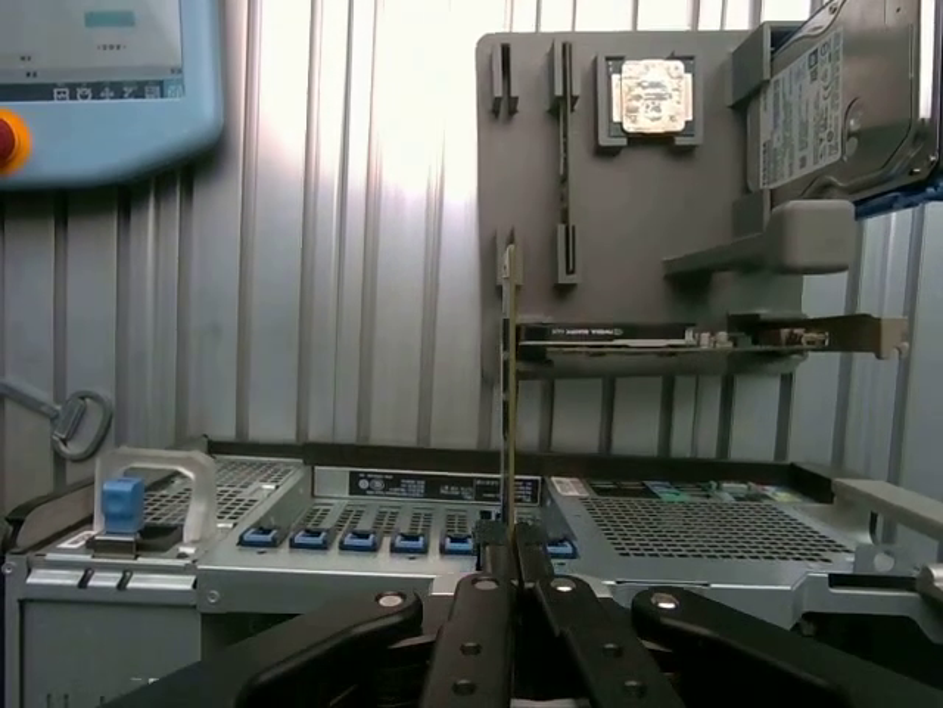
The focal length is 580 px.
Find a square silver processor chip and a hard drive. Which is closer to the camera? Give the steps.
Square silver processor chip: pixel (656, 99), depth ≈ 34.9 cm
Hard drive: pixel (843, 126), depth ≈ 26.9 cm
Comparison: 26.9 < 34.9
Answer: hard drive
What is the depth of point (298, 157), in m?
0.367
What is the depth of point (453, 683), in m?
0.074
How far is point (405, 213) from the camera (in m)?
0.370
